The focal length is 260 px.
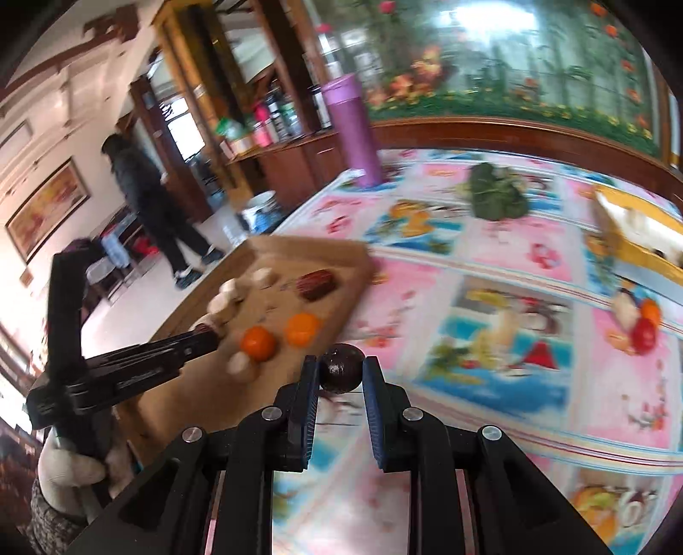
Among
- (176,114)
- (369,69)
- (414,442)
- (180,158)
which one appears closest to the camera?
(414,442)

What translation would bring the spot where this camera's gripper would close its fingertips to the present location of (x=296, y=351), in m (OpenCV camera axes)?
(-0.039, 0.016, 0.104)

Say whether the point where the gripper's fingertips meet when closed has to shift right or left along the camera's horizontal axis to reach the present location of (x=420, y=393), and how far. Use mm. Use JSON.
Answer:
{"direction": "right", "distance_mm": 59}

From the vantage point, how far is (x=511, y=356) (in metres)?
0.168

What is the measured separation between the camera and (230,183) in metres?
2.018

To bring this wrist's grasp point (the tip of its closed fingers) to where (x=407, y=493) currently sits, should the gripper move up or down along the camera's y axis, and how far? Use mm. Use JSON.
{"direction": "down", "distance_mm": 90}

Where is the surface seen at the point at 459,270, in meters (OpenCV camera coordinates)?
(0.125, -0.024, 0.248)

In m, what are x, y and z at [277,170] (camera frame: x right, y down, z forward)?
(-0.392, -0.806, 1.532)

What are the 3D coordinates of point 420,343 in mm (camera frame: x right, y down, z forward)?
(68, 40, 207)

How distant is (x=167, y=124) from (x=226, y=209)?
1.572 metres

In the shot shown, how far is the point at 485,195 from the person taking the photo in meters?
0.285

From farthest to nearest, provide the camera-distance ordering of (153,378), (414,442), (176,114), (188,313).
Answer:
(176,114) > (188,313) > (153,378) > (414,442)

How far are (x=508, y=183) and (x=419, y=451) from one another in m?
0.355

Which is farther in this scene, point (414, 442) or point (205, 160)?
point (205, 160)

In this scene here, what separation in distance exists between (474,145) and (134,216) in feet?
12.218

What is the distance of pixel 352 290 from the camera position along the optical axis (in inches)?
9.61

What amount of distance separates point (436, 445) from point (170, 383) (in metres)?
0.297

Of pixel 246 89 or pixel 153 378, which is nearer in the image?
pixel 153 378

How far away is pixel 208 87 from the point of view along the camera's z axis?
134.1cm

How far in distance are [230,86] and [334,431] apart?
7.720ft

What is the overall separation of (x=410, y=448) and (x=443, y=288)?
7.73 inches

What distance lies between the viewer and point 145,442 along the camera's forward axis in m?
0.179

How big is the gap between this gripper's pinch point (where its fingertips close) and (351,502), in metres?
0.099

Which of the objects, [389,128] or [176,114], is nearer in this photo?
[389,128]

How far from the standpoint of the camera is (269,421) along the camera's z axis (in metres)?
0.075

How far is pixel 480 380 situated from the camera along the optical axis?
16.6 centimetres

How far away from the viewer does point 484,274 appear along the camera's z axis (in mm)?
234
